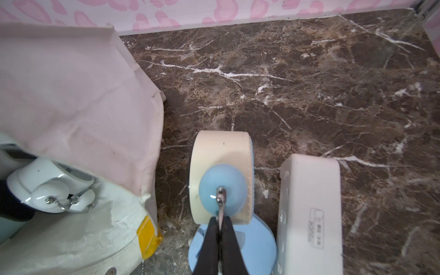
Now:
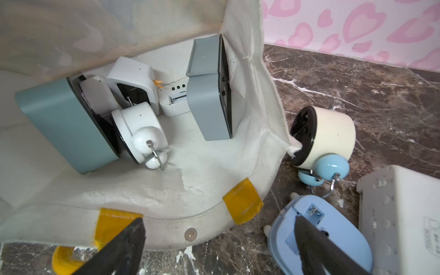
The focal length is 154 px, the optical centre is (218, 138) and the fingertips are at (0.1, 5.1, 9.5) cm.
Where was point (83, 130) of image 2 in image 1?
out of view
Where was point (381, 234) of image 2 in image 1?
[282, 229]
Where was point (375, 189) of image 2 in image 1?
[285, 179]
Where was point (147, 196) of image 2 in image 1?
[59, 254]
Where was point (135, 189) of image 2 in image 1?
[45, 251]
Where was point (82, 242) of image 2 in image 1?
out of view
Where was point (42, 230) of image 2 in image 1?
out of view
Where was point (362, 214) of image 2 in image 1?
[279, 204]
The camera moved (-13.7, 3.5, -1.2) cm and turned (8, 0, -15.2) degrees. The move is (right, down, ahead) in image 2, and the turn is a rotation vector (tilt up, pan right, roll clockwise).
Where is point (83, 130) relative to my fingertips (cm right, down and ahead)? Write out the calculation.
In image 1: out of view, so can't triangulate
Depth: about 15.9 cm
Right of the camera = (x - centre x) * depth / focal length = (83 - 218) * 15.9 / 154 = -13.9 cm
Down from the camera = (y - centre y) * depth / focal length = (130 - 138) * 15.9 / 154 = -0.8 cm
From the fingertips = (right, down, depth) - fingertips = (-13.9, -0.8, 15.9) - (0.1, 5.1, 9.5) = (-14.0, -5.9, 6.4) cm
Between the fingers? no
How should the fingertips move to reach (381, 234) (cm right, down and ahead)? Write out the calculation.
In image 1: (282, 229)
Lens distortion: small
Without the rotation = (282, 229) rotated by (-8, 0, 15.2) degrees = (257, 277)
Disparity in x = 257 - 381 = -124 px
Pixels from centre = 257 - 218 = 39 px
Depth = (focal length * move right - pixels from centre * move ahead) / disparity = (154 * (-13.7) - 39 * (-1.2)) / (-124) = (-2109.8 - (-46.8)) / (-124) = -2063 / (-124) = 16.6 cm
Right of the camera: about 17.6 cm
Down from the camera: about 9.7 cm
From the fingertips = (right, down, depth) - fingertips = (17.6, 9.7, 16.6) - (0.1, 5.1, 9.5) = (17.5, 4.6, 7.1) cm
Between the fingers? no
